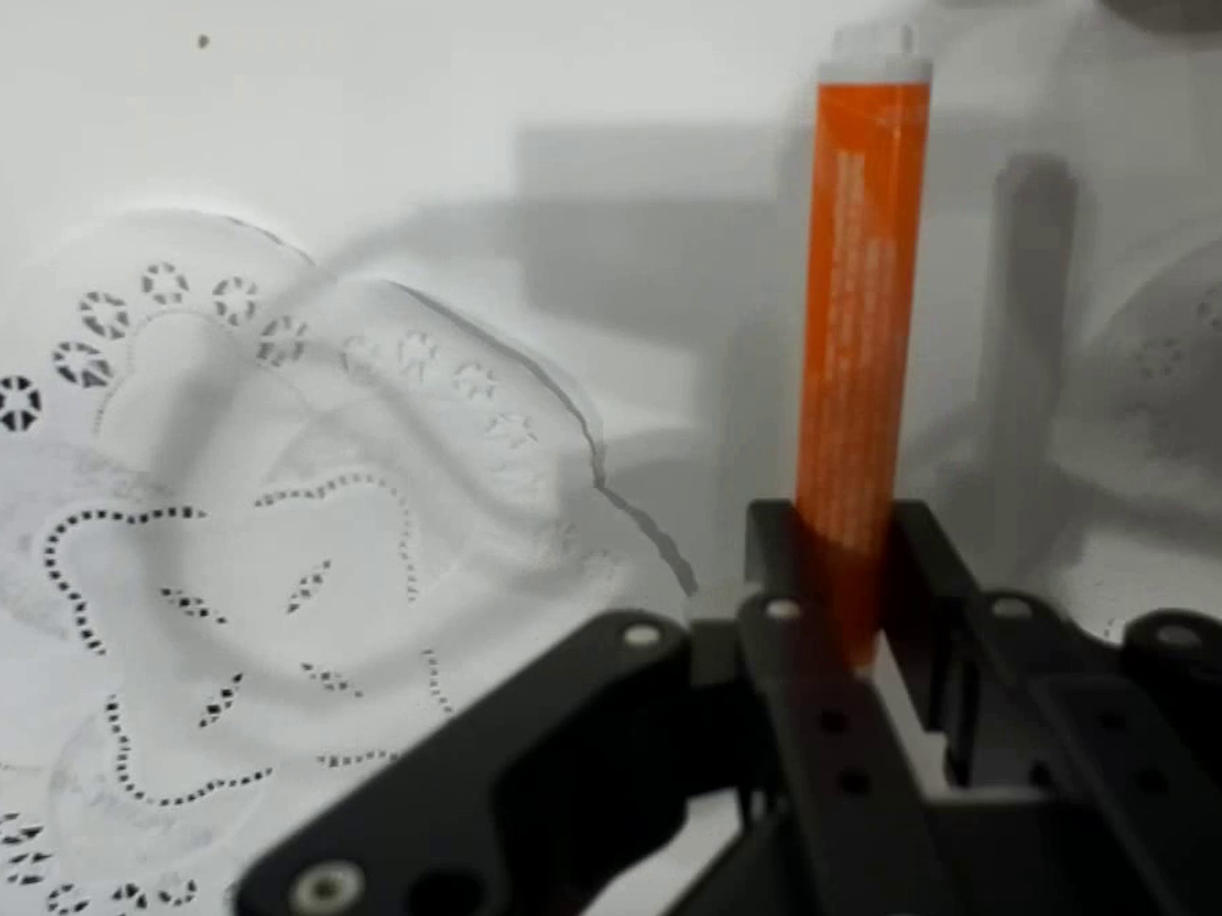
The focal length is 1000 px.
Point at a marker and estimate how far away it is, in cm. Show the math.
Pixel: (861, 333)
Edges: (803, 340), (908, 347)
Apparent size = sqrt((908 - 803)^2 + (347 - 340)^2) = 105 px
Real size: about 1.6 cm
Distance from the camera = focal length * real size / apparent size = 1000 * 1.6 / 105 = 15.2 cm
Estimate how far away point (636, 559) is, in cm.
28.4
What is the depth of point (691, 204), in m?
0.237
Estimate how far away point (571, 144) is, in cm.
23.2
